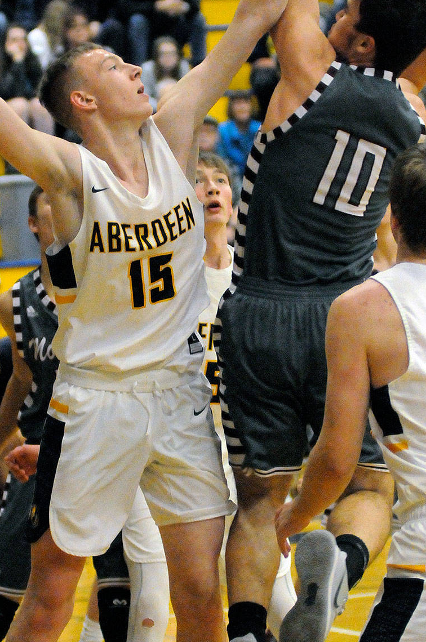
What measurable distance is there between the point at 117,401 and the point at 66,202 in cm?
52

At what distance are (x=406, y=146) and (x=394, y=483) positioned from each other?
94 cm

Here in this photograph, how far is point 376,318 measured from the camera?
10.2 ft

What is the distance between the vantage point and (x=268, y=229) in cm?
393

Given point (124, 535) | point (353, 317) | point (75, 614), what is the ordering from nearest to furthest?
point (353, 317), point (124, 535), point (75, 614)

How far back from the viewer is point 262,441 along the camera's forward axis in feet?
12.7

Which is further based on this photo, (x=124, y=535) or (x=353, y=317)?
(x=124, y=535)

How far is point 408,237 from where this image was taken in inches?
127

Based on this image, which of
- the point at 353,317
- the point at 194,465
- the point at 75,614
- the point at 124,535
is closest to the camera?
the point at 353,317

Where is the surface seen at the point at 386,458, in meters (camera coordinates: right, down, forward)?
(0.38, 0.30, 3.14)

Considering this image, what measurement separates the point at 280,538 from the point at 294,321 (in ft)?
2.06

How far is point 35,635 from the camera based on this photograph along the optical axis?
3.68 m

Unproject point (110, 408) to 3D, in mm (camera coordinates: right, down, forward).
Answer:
(-262, 224, 3669)

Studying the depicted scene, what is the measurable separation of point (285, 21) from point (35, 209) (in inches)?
45.8

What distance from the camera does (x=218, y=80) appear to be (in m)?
3.97

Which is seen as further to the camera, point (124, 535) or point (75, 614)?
point (75, 614)

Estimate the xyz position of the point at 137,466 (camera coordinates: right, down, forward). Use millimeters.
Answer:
(-195, 374, 3681)

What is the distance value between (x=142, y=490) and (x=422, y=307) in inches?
41.2

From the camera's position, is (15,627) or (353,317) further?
(15,627)

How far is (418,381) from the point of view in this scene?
3.05 metres

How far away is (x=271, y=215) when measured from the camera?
3930 mm

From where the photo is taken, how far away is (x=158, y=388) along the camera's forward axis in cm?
373

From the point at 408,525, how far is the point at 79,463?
0.95 metres
